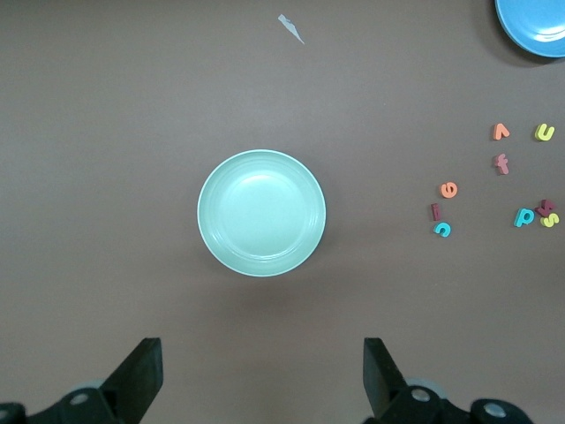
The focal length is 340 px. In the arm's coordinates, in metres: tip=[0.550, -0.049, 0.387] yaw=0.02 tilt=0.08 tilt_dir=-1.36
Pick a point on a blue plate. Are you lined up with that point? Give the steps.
Blue plate: pixel (261, 205)
Where the gripper would land: (275, 215)
Error right in the picture ≈ -0.022 m
Error up in the picture ≈ 0.016 m
Picture right, in the arm's axes = (cos(yaw), sin(yaw)) = (cos(0.02), sin(0.02)) = (1.000, 0.020)
Picture up, in the arm's axes = (-sin(yaw), cos(yaw)) = (-0.020, 1.000)
Move = error right · picture right + error up · picture up = -0.022 · (1.000, 0.020) + 0.016 · (-0.020, 1.000) = (-0.022, 0.016) m
New position = tip + move = (0.550, -0.049) + (-0.022, 0.016) = (0.528, -0.033) m
Length of the move = √((-0.022)² + 0.016²) = 0.027 m
Lined up (within 0.02 m)? 0.027 ≥ 0.02, so no
